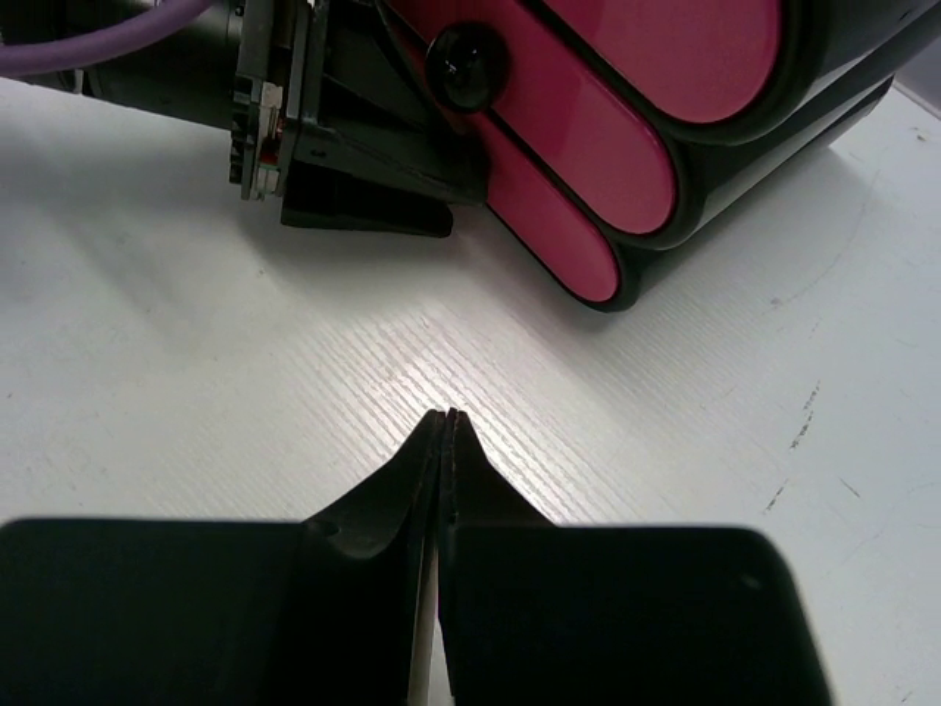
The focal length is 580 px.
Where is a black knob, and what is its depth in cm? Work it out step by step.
Position in the image: (468, 58)
Endpoints: (425, 67), (507, 67)
Apparent size = 507 - 425 = 82 px
Real size: about 2.9 cm
Distance = focal length * real size / apparent size = 580 * 2.9 / 82 = 20.5 cm
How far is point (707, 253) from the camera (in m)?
0.299
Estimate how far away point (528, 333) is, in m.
0.275
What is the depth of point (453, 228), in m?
0.291
